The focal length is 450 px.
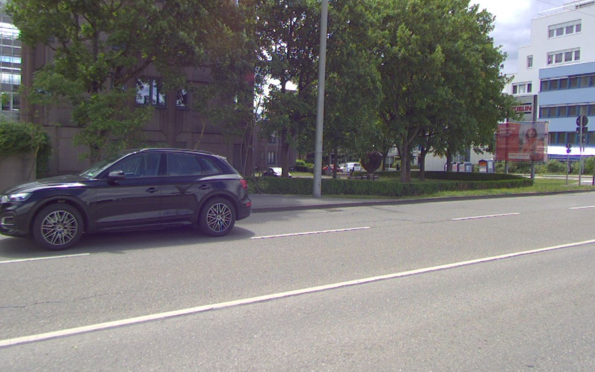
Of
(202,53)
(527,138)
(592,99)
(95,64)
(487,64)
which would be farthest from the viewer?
(592,99)

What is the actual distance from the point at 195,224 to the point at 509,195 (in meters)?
13.7

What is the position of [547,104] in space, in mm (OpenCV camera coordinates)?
(35040, -11108, 65724)

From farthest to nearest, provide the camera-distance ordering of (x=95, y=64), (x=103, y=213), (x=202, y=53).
(x=95, y=64) → (x=202, y=53) → (x=103, y=213)

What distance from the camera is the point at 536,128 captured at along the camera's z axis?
120 ft

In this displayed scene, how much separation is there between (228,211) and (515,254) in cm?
497

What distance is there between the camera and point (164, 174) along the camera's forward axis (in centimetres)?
808

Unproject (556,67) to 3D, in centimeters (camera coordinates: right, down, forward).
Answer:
(3572, -1591, 6430)

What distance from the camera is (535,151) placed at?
36809 millimetres

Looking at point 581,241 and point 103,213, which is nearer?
point 103,213

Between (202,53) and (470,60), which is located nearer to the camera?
(202,53)

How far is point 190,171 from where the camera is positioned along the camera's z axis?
837cm

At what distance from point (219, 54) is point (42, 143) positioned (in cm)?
678

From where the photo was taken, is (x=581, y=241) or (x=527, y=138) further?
(x=527, y=138)

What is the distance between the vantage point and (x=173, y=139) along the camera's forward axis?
86.6 feet

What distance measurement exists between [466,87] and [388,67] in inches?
172

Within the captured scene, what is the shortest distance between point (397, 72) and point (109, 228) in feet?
76.6

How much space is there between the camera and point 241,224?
28.8 ft

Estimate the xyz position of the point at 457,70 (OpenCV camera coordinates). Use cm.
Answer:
(936, -652, 2686)

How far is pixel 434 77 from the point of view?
25.7 m

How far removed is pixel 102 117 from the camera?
13.8 metres

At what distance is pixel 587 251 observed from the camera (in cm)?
771

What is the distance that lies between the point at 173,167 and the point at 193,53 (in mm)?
5987
